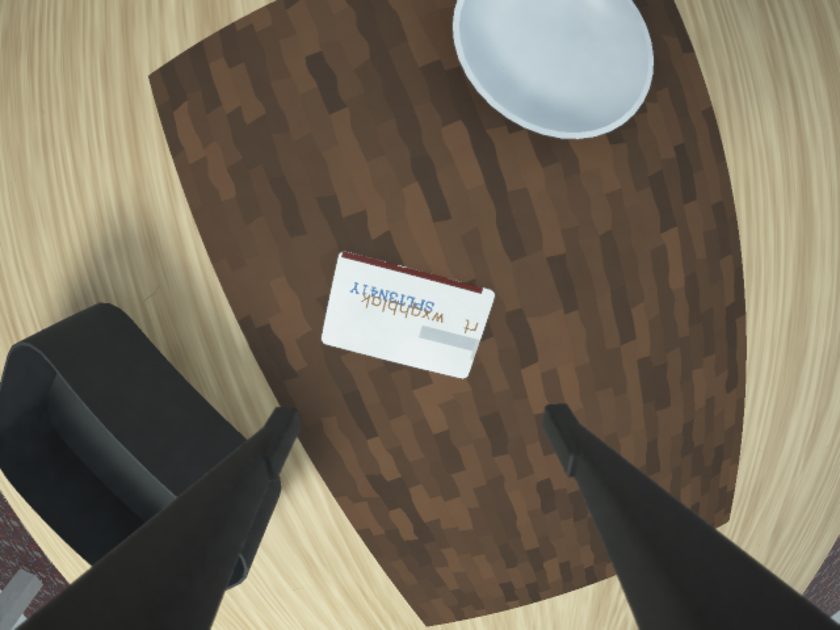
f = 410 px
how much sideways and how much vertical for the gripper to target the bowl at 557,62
right by 7.1 cm; up by 13.5 cm

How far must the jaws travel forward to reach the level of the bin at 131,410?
6.4 cm

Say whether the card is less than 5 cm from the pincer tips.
no

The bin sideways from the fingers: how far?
left by 16.0 cm

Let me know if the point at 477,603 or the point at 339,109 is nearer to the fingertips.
the point at 339,109

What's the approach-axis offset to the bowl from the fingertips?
10.8 cm

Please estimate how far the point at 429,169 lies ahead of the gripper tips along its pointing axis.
11.4 cm

